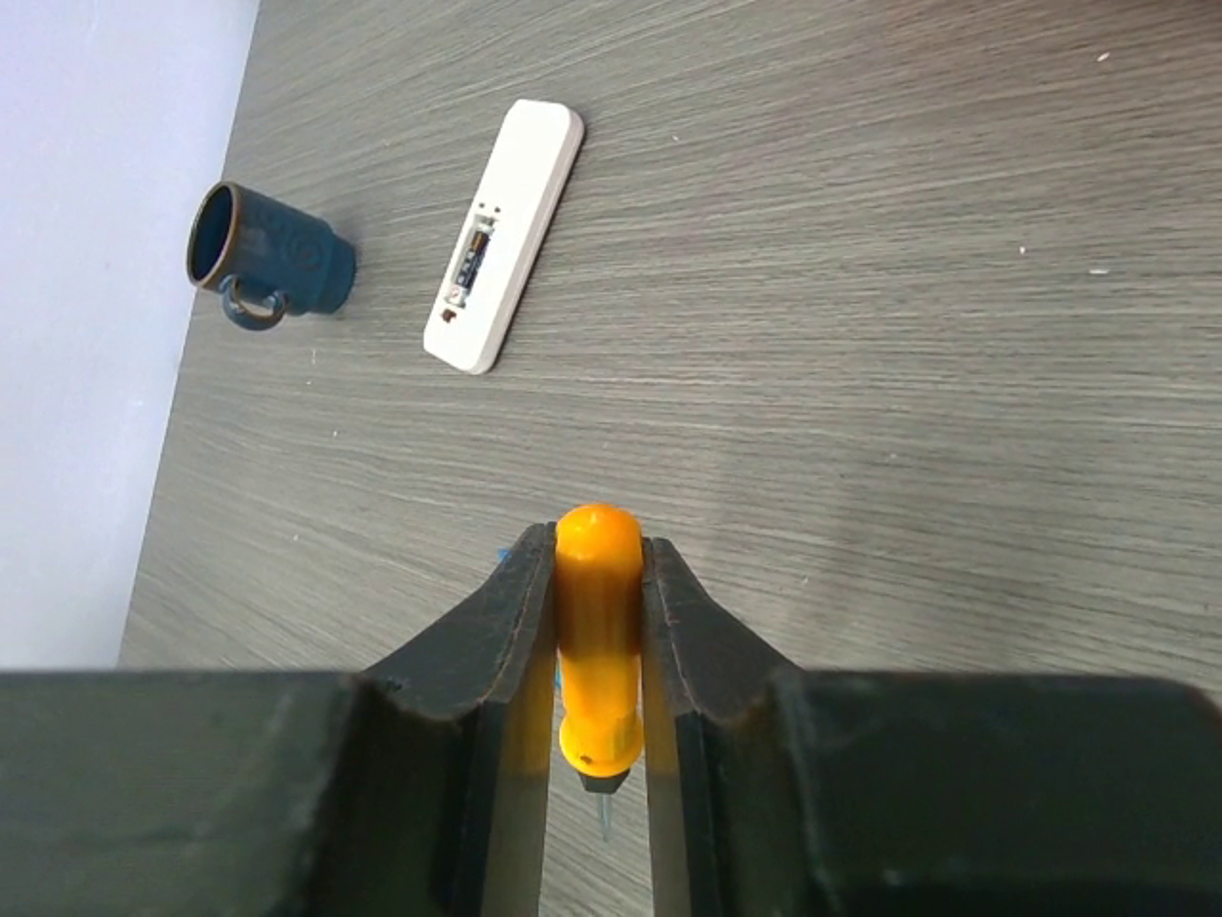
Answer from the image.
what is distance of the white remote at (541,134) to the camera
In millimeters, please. 345
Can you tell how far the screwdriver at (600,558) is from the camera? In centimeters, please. 12.7
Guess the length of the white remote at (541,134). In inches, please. 5.1
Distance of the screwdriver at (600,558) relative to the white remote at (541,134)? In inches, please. 10.9
